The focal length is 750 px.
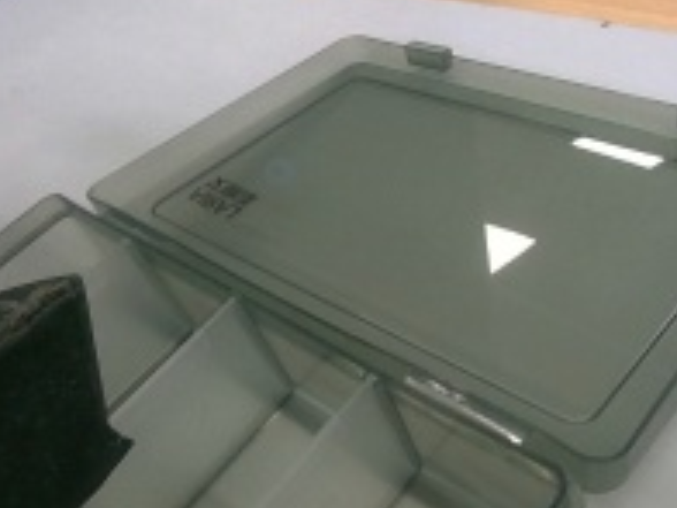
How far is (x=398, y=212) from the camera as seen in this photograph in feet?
0.846

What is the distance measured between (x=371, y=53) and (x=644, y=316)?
18.6 centimetres

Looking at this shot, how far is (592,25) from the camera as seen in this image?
0.301 meters

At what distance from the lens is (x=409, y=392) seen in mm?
156

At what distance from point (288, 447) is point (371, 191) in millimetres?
102

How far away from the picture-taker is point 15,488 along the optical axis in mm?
69

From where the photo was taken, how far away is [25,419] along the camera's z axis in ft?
0.231

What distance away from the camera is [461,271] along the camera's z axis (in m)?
0.230

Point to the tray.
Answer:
(260,488)

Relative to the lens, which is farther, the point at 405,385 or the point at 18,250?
the point at 18,250

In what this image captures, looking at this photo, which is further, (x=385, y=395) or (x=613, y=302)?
(x=613, y=302)

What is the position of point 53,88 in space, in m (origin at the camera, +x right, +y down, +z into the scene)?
(-0.146, -0.085, 0.415)

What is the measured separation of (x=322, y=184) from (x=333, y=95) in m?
0.061

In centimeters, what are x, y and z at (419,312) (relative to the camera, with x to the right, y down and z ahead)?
(2.5, 1.8, 22.4)

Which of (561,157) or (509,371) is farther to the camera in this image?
(561,157)

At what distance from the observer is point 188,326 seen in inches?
9.67

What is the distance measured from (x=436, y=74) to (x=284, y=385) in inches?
6.17

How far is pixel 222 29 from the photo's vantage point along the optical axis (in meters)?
0.402
